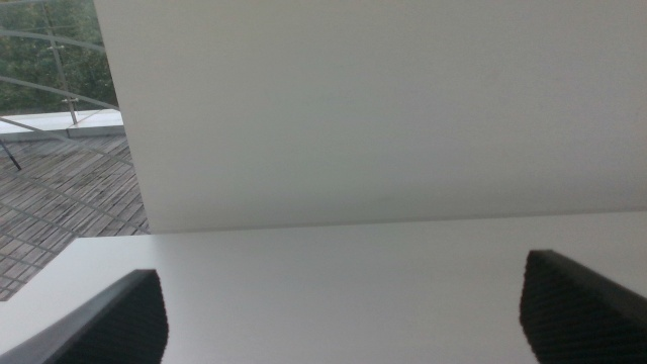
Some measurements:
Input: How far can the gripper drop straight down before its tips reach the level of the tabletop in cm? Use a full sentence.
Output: The fingertips are 20.7 cm off the tabletop.
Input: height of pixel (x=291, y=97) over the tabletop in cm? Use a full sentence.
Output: Relative to the tabletop, the height of pixel (x=291, y=97) is 16.2 cm.
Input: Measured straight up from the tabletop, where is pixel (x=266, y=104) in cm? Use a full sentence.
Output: Measured up from the tabletop, pixel (x=266, y=104) is at 15.5 cm.
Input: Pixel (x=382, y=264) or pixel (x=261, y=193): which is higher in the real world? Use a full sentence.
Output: Of pixel (x=382, y=264) and pixel (x=261, y=193), pixel (x=261, y=193) is higher.
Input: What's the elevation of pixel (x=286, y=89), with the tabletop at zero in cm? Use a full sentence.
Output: Measured up from the tabletop, pixel (x=286, y=89) is at 17.2 cm.
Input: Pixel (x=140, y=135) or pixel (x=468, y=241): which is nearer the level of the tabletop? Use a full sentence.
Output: Of pixel (x=140, y=135) and pixel (x=468, y=241), pixel (x=468, y=241) is lower.
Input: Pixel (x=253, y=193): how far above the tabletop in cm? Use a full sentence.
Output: Relative to the tabletop, the height of pixel (x=253, y=193) is 3.0 cm.
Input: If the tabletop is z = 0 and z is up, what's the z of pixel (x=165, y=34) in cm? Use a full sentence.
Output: Relative to the tabletop, the height of pixel (x=165, y=34) is 24.9 cm.
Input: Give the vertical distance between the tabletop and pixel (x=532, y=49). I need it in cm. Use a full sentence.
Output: Pixel (x=532, y=49) is 20.1 cm above the tabletop.
